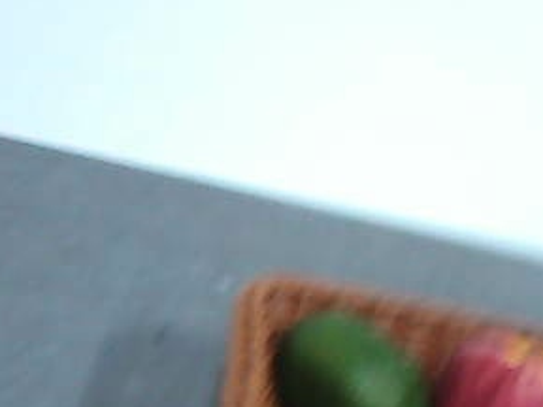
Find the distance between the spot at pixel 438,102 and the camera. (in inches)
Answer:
Depth: 27.9 in.
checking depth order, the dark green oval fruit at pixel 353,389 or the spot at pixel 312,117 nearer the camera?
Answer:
The dark green oval fruit at pixel 353,389 sits closer.
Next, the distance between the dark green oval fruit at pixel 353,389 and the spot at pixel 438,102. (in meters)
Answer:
Approximately 0.398 m.
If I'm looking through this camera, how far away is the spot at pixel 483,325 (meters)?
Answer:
0.433 m.
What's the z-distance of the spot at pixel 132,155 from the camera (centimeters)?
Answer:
Estimated at 72.6 cm.
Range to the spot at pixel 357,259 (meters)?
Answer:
That's 0.654 m.
